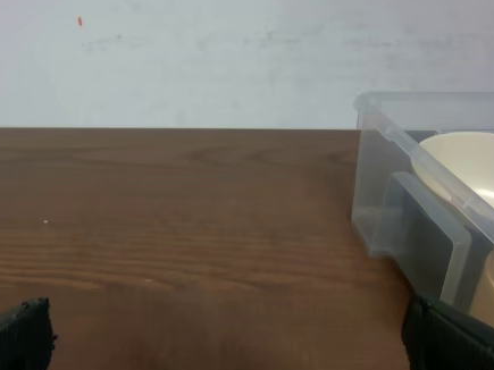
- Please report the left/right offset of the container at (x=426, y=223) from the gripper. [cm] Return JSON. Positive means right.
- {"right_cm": 15.2}
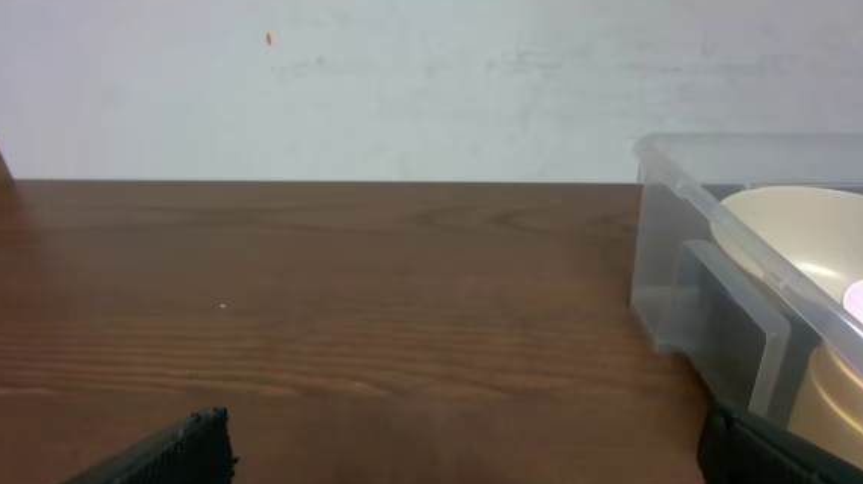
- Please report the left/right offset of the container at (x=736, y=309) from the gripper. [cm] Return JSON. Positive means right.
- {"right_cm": 15.2}
